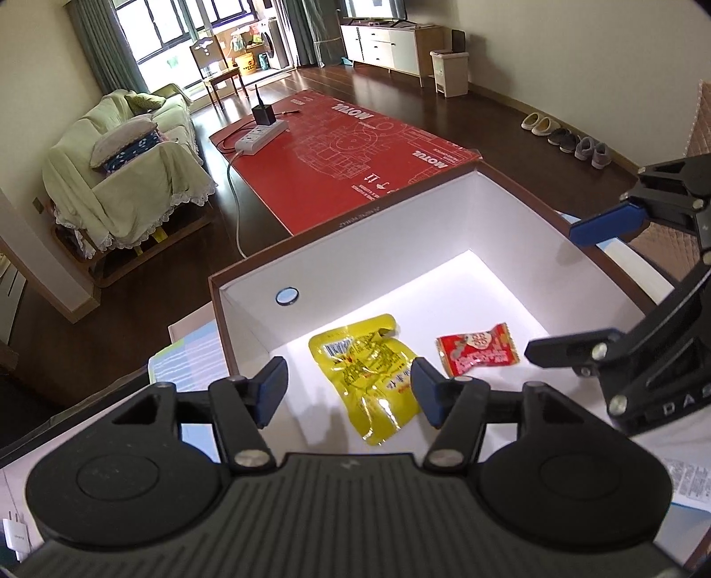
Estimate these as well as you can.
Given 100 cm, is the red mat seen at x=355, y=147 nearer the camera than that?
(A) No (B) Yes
(B) Yes

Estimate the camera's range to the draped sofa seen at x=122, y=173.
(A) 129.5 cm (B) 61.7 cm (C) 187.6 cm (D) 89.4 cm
(A) 129.5 cm

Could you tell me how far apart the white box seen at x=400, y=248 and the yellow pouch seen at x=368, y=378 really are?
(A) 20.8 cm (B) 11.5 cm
(B) 11.5 cm

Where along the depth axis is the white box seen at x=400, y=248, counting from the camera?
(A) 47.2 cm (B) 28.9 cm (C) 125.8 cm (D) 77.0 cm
(B) 28.9 cm

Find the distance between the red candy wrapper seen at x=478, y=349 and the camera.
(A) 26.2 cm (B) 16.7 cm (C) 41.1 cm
(A) 26.2 cm

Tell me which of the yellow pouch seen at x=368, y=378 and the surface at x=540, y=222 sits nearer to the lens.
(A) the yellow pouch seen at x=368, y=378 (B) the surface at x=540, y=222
(B) the surface at x=540, y=222

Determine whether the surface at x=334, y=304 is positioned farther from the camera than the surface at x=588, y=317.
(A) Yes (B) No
(A) Yes

